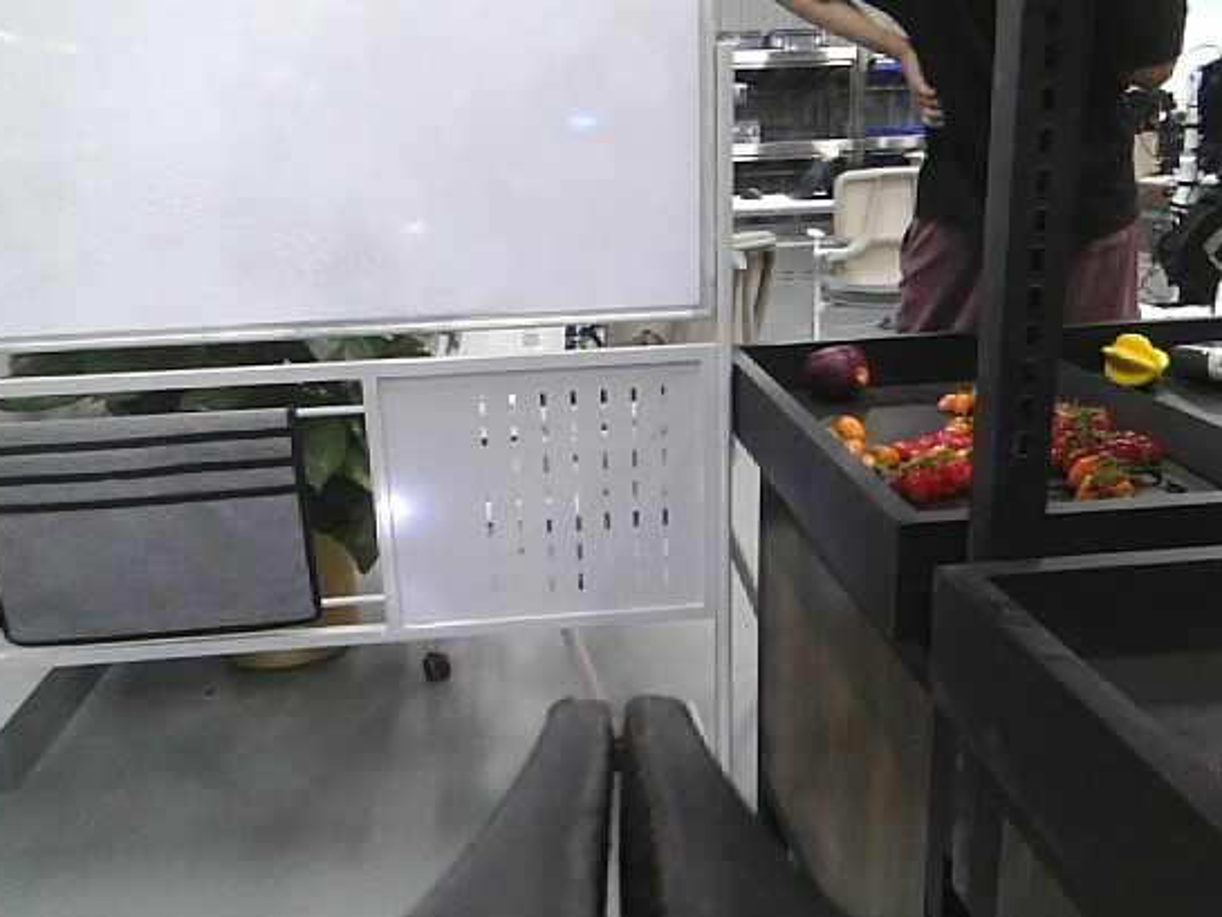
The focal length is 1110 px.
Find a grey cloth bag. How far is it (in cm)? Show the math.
Position in the image: (153, 525)
Endpoints: (133, 418), (146, 637)
Apparent size = √((146 - 133)² + (637 - 418)²) = 219 px
Actual size ≈ 29.6 cm
Distance from the camera = focal length · actual size / apparent size = 1110 · 29.6 / 219 = 150.0 cm
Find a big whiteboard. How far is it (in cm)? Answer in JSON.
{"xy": [153, 167], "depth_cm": 129.2}
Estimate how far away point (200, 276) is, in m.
1.33
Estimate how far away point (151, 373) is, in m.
1.35
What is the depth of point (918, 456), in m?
1.17
